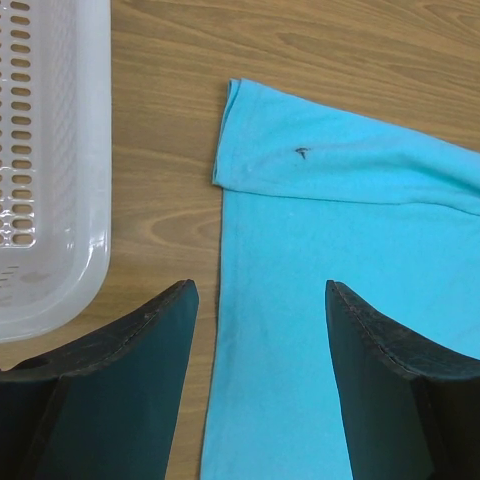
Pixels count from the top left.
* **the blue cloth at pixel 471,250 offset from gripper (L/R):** 20.3 centimetres to the right
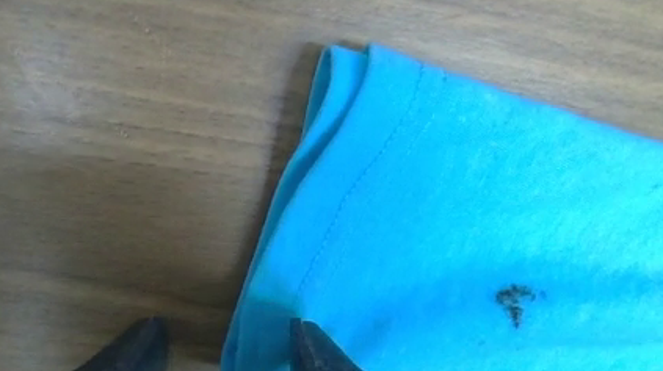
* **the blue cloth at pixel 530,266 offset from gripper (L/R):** 7.8 centimetres to the right
